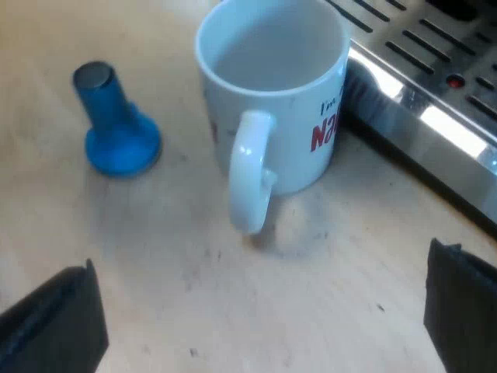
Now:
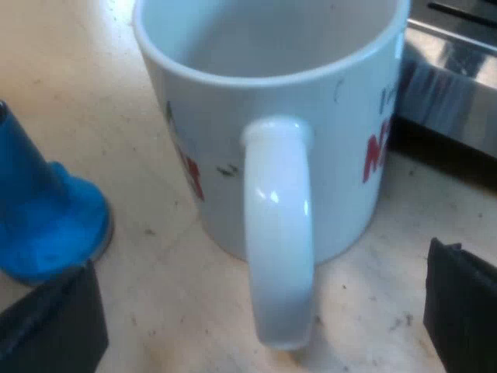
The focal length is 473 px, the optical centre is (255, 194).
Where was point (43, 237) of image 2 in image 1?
[120, 149]
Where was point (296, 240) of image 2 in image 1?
[253, 176]
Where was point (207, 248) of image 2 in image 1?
[217, 174]
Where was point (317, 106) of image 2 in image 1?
[280, 109]
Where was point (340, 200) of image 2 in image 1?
[295, 160]
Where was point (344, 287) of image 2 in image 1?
[294, 211]
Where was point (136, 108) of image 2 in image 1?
[187, 69]
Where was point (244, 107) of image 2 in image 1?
[242, 103]
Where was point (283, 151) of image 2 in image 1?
[257, 130]
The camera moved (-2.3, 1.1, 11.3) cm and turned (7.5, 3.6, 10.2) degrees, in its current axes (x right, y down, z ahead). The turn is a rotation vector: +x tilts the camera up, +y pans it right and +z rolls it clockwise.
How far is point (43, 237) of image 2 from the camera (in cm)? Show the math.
Same point in image 1: (120, 149)
Lens distortion: small
Without the rotation = (120, 149) rotated by (-7.5, -3.6, -10.2) degrees = (87, 238)
Shift in x = 87 - 43 = 44 px
Pixels from centre = 87 - 255 = -168 px
Depth = (focal length * move right - pixels from centre * move ahead) / shift = (473 * (-2.3) - (-168) * 11.3) / 44 = (-1087.9 - (-1898.4)) / 44 = 810.5 / 44 = 18.4 cm
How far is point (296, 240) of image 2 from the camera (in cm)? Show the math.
Same point in image 1: (253, 176)
Lens distortion: small
Without the rotation = (253, 176) rotated by (-7.5, -3.6, -10.2) degrees = (226, 241)
Shift in x = 226 - 296 = -70 px
Pixels from centre = 226 - 255 = -29 px
Depth = (focal length * move right - pixels from centre * move ahead) / shift = (473 * (-2.3) - (-29) * 11.3) / (-70) = (-1087.9 - (-327.7)) / (-70) = -760.2 / (-70) = 10.9 cm
